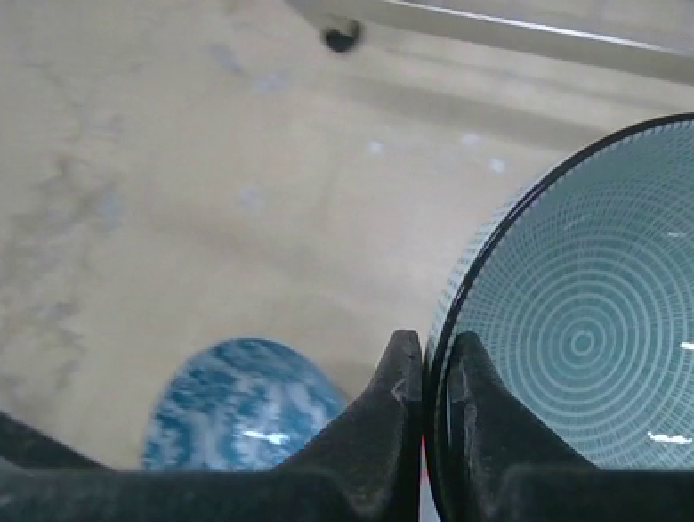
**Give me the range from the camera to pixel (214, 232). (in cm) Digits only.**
42.9

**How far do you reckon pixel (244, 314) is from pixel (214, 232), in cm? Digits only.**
5.5

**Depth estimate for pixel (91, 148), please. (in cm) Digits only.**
49.0

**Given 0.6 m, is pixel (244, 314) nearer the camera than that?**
yes

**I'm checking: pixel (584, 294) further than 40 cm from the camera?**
no

